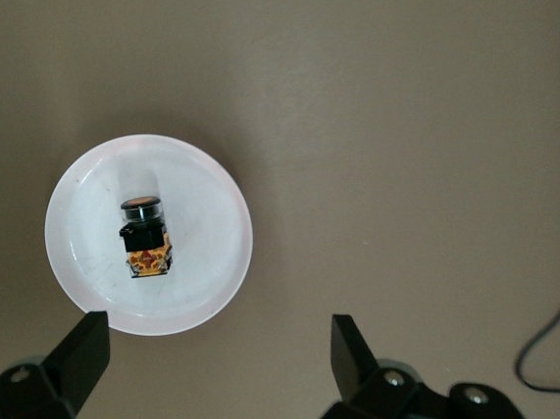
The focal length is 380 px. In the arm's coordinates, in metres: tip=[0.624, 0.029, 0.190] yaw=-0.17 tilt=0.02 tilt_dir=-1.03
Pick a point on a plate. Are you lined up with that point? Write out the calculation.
Plate: pixel (205, 210)
Where the gripper would land: (232, 224)
Gap right in the picture ≈ -0.026 m
Gap up in the picture ≈ 0.013 m
Picture right, in the arm's axes = (cos(yaw), sin(yaw)) = (cos(-0.17), sin(-0.17)) = (0.986, -0.169)
Picture up, in the arm's axes = (-sin(yaw), cos(yaw)) = (0.169, 0.986)
Move = gap right · picture right + gap up · picture up = -0.026 · (0.986, -0.169) + 0.013 · (0.169, 0.986) = (-0.023, 0.017) m
Target = tip + move = (0.624, 0.029) + (-0.023, 0.017) = (0.601, 0.046) m
Length of the move = √((-0.023)² + 0.017²) = 0.029 m
Lined up (within 0.02 m)? 0.029 ≥ 0.02, so no
